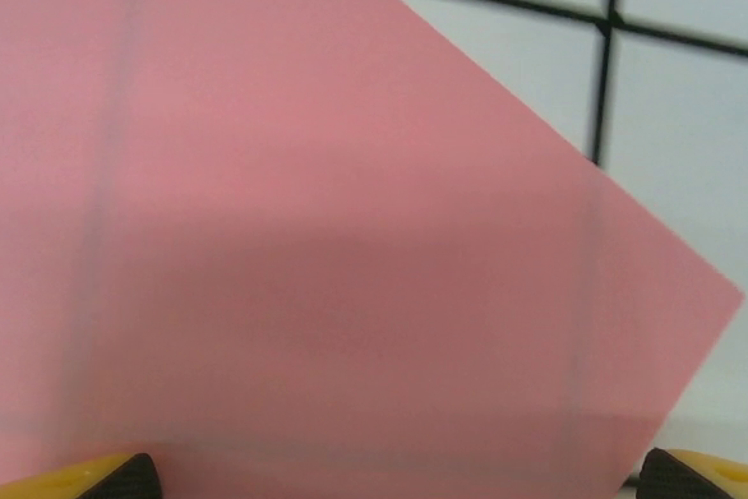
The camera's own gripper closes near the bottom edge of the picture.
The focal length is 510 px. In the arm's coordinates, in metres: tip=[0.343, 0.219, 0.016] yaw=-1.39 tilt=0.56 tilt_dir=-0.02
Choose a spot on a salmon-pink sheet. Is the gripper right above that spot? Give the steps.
Salmon-pink sheet: pixel (337, 238)
Spot straight below the gripper: (393, 467)
Error right in the picture ≈ -0.011 m
Error up in the picture ≈ 0.047 m
Picture right, in the arm's axes = (cos(yaw), sin(yaw)) = (cos(-1.39), sin(-1.39)) = (0.180, -0.984)
Picture up, in the arm's axes = (-sin(yaw), cos(yaw)) = (0.984, 0.180)
Move = error right × picture right + error up × picture up = -0.011 × (0.180, -0.984) + 0.047 × (0.984, 0.180) = (0.044, 0.019) m
New position = tip + move = (0.343, 0.219) + (0.044, 0.019) = (0.387, 0.238) m
Length of the move = √(0.044² + 0.019²) = 0.048 m
Lined up (within 0.02 m)? 0.048 ≥ 0.02, so no
